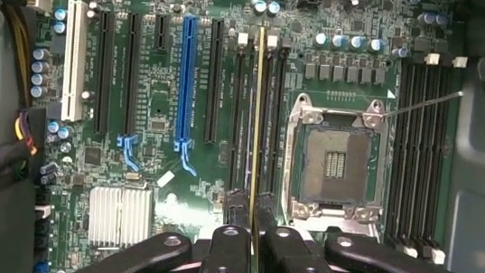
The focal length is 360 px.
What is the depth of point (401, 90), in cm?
26.8
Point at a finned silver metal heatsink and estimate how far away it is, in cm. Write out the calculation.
Location: (121, 216)
Edges: (88, 215), (152, 217)
Span in pixels = √((152 - 88)² + (217 - 215)²) = 64 px
True span ≈ 4.7 cm
Distance = focal length × true span / span in pixels = 360 × 4.7 / 64 = 26.4 cm
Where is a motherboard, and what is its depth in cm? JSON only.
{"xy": [157, 103], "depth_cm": 26.8}
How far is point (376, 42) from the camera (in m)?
0.261
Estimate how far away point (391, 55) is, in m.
0.269
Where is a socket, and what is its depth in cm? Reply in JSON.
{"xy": [335, 164], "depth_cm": 26.9}
